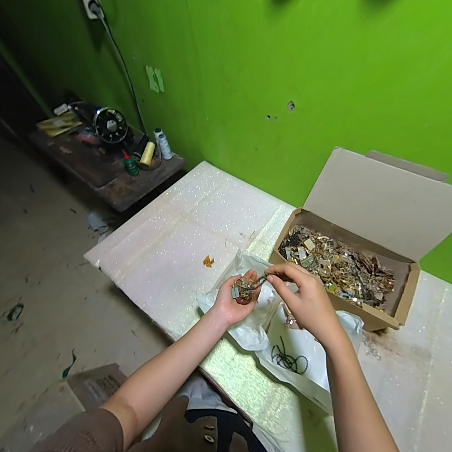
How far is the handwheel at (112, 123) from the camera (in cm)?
81.9
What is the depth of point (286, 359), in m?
0.48
